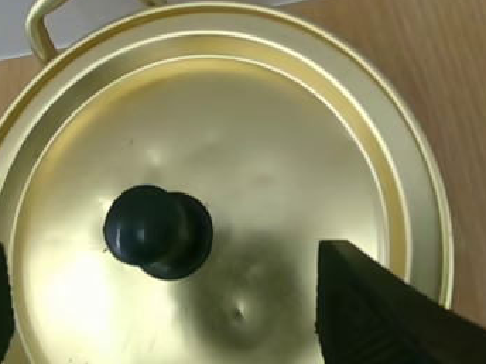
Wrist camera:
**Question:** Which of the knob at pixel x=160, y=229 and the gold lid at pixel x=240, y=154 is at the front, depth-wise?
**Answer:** The knob

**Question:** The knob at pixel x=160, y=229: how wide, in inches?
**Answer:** Around 1.0 in

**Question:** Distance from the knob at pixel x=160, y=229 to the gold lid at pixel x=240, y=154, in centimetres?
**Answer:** Around 4.4 cm

